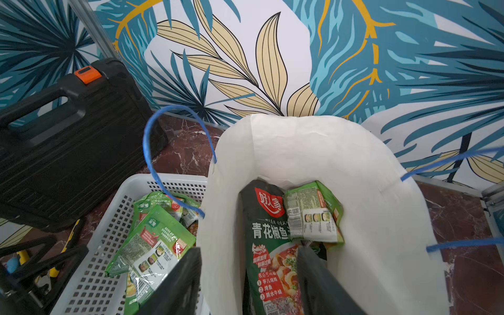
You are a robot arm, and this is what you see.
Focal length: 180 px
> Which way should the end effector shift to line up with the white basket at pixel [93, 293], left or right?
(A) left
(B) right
A
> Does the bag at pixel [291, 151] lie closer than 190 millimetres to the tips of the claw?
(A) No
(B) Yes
A
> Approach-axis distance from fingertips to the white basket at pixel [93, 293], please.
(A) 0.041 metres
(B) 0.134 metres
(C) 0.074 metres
B
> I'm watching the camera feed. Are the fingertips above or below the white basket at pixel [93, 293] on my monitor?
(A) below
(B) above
B
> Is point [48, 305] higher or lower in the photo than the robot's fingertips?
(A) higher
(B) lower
B
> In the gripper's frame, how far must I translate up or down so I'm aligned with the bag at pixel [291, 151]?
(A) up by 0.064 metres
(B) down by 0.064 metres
B
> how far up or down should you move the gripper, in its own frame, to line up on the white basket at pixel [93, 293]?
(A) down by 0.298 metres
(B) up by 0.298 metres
A
